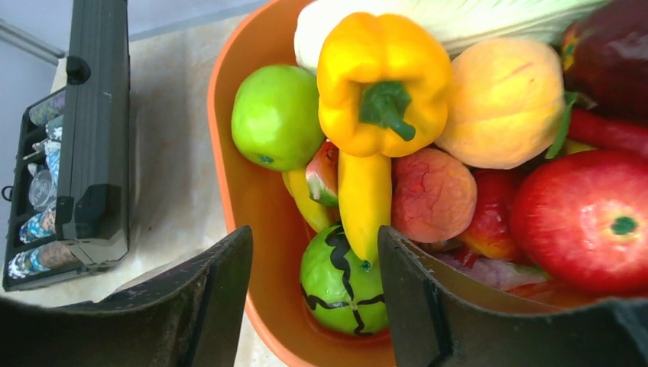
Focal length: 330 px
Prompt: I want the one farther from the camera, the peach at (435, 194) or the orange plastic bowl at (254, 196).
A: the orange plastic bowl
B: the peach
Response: A

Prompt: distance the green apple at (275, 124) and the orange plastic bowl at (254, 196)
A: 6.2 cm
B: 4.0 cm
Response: A

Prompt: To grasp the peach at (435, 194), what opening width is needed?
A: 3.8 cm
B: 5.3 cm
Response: B

